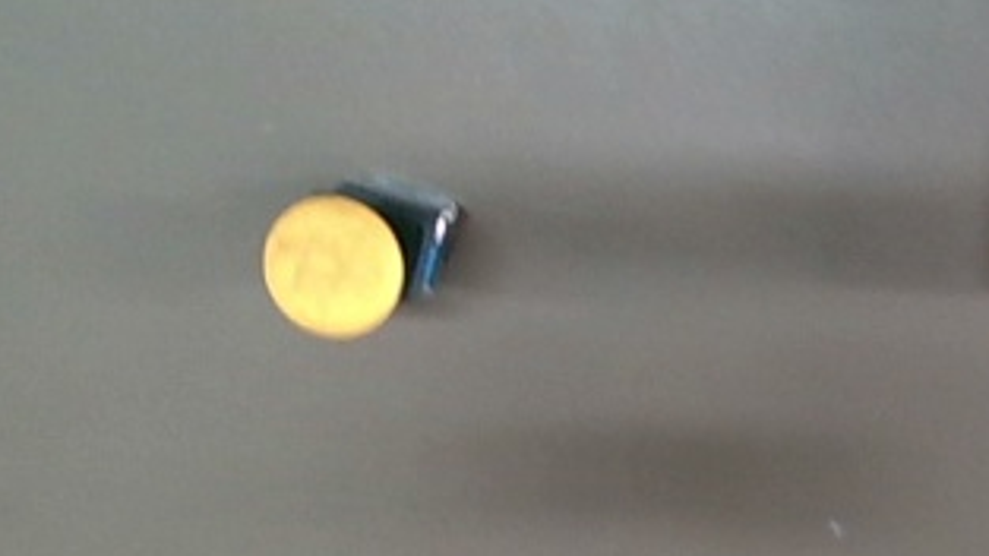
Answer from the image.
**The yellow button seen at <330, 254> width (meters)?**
0.039 metres

